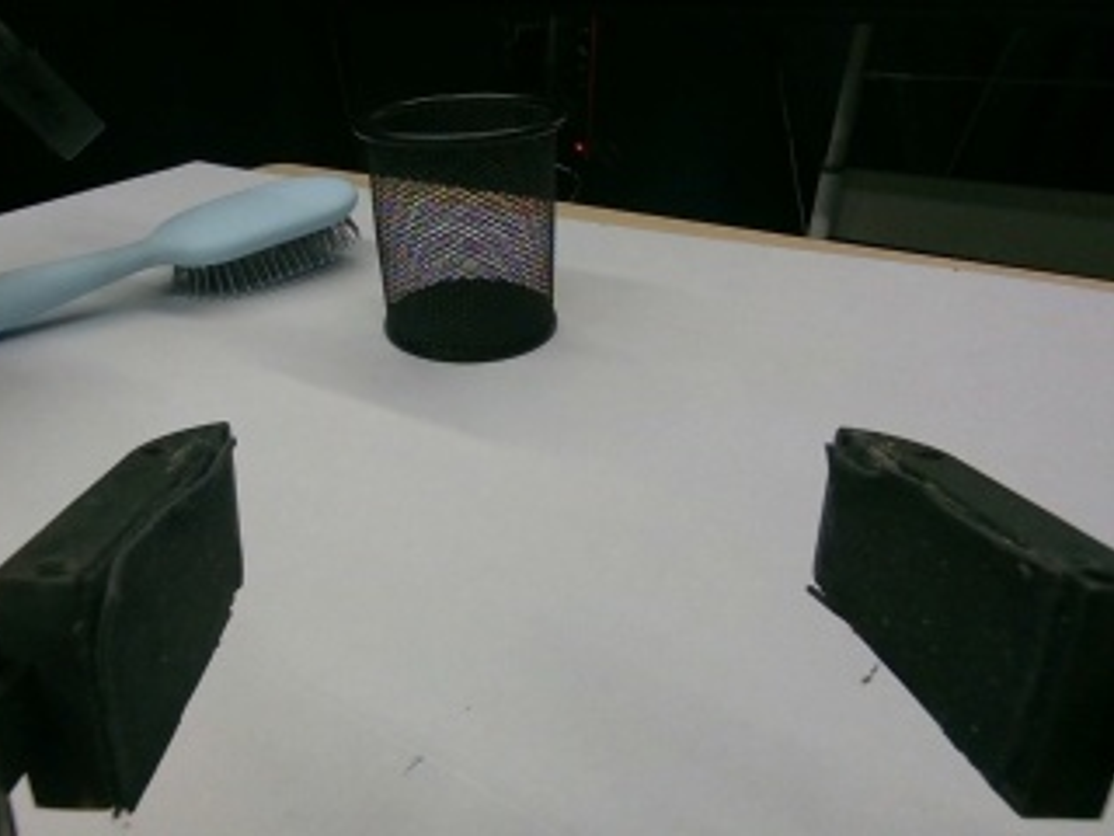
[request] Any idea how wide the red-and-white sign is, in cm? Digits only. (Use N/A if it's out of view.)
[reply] N/A
[request] In this picture, how far from the camera is the brush seen at <158, 238>, in cm? Digits only. (Use N/A if it's out of view.)
[reply] 39.9
[request] Find the cup. Give the pixel, then the depth in cm. (Use N/A if it's out of view.)
[reply] <464, 224>, 30.4 cm
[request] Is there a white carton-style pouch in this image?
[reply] No
